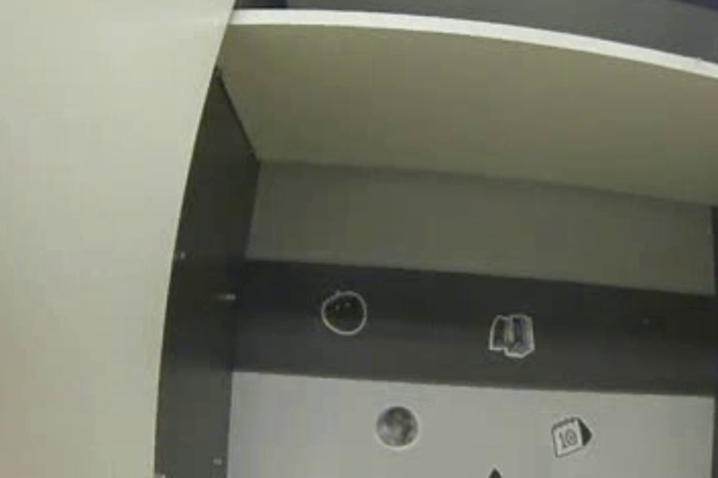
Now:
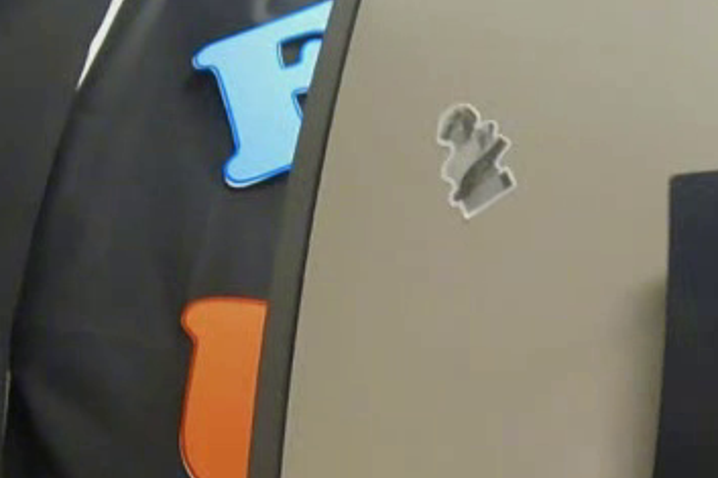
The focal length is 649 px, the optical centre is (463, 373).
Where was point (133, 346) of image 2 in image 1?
out of view
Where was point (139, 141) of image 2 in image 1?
hidden
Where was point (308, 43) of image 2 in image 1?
hidden
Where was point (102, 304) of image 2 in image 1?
out of view
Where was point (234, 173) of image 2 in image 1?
hidden
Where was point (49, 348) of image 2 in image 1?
out of view
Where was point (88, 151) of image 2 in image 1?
out of view
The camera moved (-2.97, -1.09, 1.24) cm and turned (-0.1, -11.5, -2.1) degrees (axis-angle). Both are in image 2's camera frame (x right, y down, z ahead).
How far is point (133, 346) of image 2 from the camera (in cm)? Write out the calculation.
In image 1: out of view, so can't triangulate
Depth by eye ≈ 77.3 cm
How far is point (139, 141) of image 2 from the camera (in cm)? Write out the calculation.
In image 1: hidden, so can't triangulate
Depth by eye ≈ 81.3 cm
